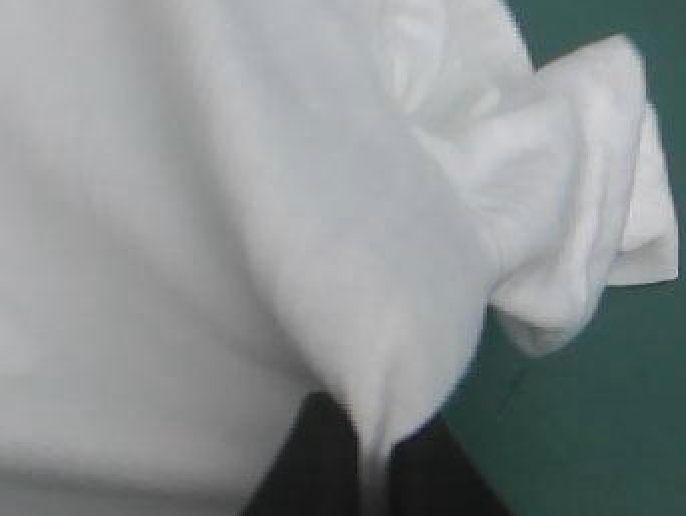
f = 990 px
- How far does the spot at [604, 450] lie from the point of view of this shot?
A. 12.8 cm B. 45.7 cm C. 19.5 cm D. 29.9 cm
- D
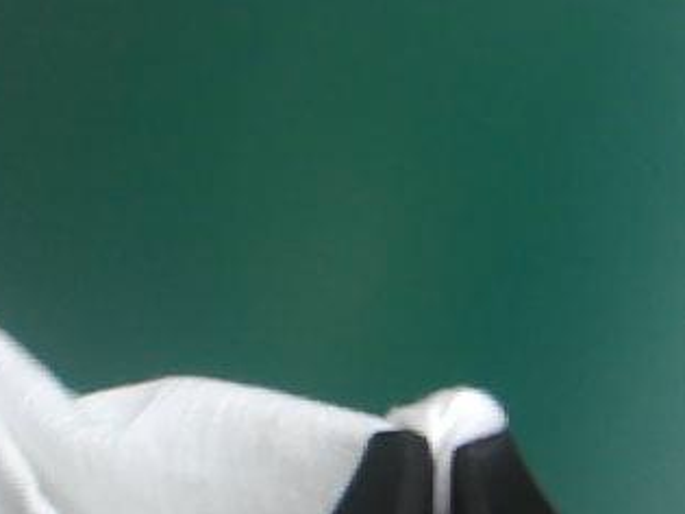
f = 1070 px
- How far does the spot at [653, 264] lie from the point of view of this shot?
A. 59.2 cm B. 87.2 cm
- A
